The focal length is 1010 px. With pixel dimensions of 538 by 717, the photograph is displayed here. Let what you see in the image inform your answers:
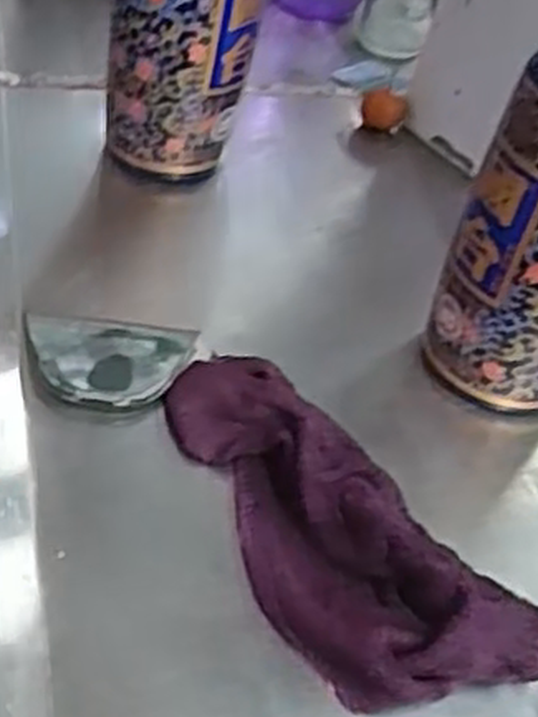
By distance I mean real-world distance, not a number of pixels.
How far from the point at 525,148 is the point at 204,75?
198 mm

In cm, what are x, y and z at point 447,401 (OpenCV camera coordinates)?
(8.6, 2.1, 51.4)

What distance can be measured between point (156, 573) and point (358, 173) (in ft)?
1.19

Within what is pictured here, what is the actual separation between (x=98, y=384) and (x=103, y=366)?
0.041 feet

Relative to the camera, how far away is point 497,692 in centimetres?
39.5

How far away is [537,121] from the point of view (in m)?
0.42

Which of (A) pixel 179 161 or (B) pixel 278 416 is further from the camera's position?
(A) pixel 179 161

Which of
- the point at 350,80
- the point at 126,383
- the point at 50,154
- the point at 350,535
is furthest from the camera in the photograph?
the point at 350,80

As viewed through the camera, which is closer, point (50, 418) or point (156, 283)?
point (50, 418)

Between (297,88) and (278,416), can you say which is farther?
(297,88)

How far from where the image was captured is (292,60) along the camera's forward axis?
0.75 m

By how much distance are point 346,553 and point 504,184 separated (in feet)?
0.56

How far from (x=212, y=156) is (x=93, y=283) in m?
0.11

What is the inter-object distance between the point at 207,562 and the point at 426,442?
136 mm

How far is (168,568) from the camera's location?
0.40m

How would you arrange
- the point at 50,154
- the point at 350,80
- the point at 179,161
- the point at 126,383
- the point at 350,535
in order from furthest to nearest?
1. the point at 350,80
2. the point at 50,154
3. the point at 179,161
4. the point at 126,383
5. the point at 350,535

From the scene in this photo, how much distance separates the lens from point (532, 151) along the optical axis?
0.43 m

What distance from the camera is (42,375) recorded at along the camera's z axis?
45.3 cm

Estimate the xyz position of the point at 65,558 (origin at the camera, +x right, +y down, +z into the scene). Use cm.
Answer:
(-8.1, 7.9, 39.2)

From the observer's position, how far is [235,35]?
0.55 meters

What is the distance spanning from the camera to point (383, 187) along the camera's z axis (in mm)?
667

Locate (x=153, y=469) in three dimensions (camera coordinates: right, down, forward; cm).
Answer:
(-5.1, 4.8, 43.6)

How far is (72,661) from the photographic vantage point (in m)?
0.36
